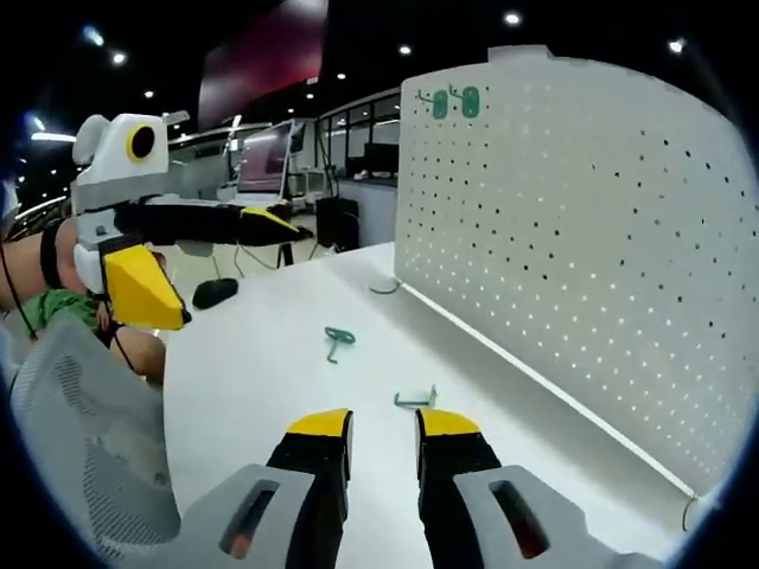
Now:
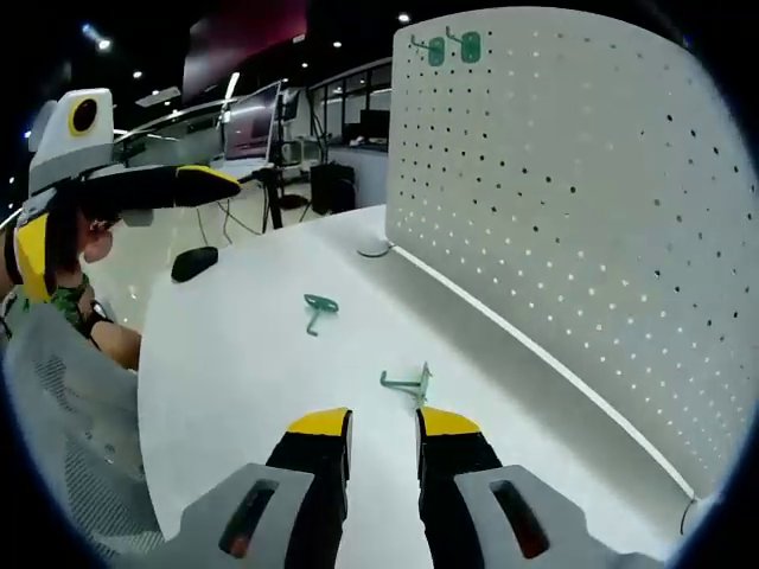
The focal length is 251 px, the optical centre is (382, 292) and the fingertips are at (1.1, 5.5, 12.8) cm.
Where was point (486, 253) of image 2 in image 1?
[484, 289]
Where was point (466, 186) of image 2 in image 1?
[466, 231]
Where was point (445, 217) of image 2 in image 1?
[448, 258]
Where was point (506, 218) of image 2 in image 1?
[501, 259]
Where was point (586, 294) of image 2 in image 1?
[570, 321]
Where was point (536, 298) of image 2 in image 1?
[527, 327]
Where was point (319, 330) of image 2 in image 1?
[338, 358]
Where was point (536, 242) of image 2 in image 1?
[526, 279]
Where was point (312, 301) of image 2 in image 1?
[332, 333]
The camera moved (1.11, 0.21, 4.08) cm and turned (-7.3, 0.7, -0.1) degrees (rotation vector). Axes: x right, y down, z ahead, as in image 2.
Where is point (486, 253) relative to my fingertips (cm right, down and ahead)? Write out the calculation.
In image 1: (484, 289)
Lens distortion: small
Without the rotation = (484, 289) rotated by (7.3, -0.7, 0.1) degrees = (481, 257)
Shift in x = 481 - 486 = -5 px, too small to triangulate
Depth by eye ~ 26.5 cm
Right of the camera ~ 11.8 cm
Down from the camera ~ -4.5 cm
Offset = (right, down, depth) - fingertips = (11.8, -4.5, 26.5) - (1.1, 5.5, 12.8) = (10.7, -10.0, 13.7) cm
Would the fingertips close on that exact spot? no
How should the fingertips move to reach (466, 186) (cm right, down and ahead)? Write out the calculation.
In image 1: (466, 231)
Lens distortion: too large to triangulate
Depth by eye ~ 25.3 cm
Right of the camera ~ 9.4 cm
Down from the camera ~ -11.9 cm
Offset = (right, down, depth) - fingertips = (9.4, -11.9, 25.3) - (1.1, 5.5, 12.8) = (8.3, -17.4, 12.5) cm
Would the fingertips close on that exact spot? no
